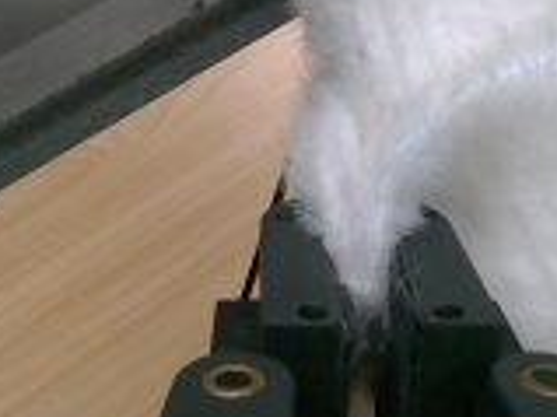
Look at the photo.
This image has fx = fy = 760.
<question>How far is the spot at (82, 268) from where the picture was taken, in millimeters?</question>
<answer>397</answer>
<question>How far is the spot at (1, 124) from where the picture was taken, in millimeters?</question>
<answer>1399</answer>
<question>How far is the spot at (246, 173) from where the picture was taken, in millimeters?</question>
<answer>430</answer>
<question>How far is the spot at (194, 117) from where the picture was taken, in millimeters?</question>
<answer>467</answer>
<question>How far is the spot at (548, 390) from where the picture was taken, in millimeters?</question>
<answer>66</answer>
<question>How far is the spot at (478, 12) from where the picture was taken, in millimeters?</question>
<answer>106</answer>
